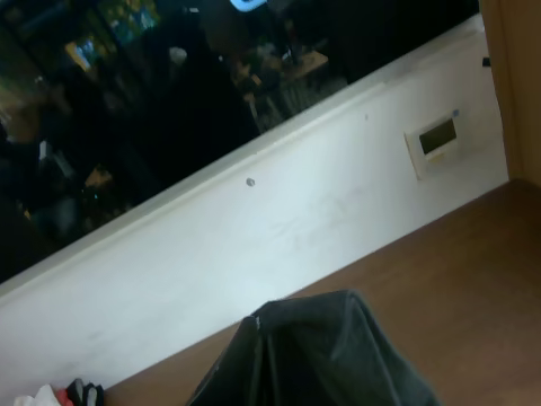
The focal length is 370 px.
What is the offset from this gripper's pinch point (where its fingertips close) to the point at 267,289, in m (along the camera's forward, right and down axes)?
(0.823, -0.005, 0.182)

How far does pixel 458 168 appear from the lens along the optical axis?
0.858 metres

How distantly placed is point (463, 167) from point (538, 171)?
0.156 meters

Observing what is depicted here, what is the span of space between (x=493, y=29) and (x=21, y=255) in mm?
1104

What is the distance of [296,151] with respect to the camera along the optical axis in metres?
0.766

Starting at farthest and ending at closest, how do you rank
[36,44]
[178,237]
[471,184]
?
[471,184]
[178,237]
[36,44]

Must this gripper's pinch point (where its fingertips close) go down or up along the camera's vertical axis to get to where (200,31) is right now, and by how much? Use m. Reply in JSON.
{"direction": "up", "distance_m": 0.358}

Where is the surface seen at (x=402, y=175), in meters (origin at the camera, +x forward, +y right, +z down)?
(0.839, 0.302, -0.063)

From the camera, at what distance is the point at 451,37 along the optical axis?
735 millimetres

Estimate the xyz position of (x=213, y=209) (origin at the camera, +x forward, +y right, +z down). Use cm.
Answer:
(79.0, -12.3, 1.4)

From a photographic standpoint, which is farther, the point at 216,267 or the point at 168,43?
the point at 216,267

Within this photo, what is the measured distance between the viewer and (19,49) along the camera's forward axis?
0.648 meters

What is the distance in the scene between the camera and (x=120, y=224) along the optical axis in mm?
791

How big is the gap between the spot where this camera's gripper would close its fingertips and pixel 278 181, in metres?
0.700

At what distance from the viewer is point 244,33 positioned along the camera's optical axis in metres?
0.694

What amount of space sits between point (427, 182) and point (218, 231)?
500 mm

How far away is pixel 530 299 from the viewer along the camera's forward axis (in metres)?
0.659

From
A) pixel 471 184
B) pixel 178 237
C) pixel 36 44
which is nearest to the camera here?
pixel 36 44

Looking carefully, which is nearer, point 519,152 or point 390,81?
point 390,81

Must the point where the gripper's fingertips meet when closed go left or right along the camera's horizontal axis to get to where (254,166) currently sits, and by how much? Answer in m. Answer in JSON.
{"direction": "left", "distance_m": 0.032}

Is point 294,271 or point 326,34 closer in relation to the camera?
point 326,34

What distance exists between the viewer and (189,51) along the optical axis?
69.5 cm

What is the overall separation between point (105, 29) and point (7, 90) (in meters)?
0.222

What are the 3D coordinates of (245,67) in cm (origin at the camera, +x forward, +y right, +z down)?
(72.3, -5.0, -26.9)

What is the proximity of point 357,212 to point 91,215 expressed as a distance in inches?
23.87

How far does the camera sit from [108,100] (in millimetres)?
712

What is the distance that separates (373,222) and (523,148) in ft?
1.212
